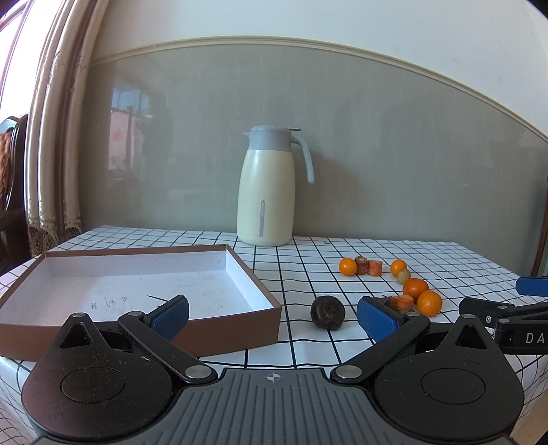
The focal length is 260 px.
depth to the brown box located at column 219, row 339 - 23.2cm
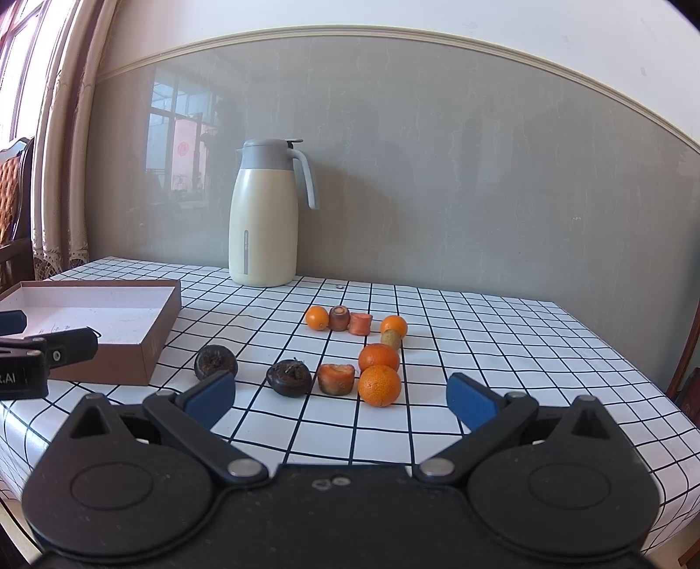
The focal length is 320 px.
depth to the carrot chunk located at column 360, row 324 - 43.6cm
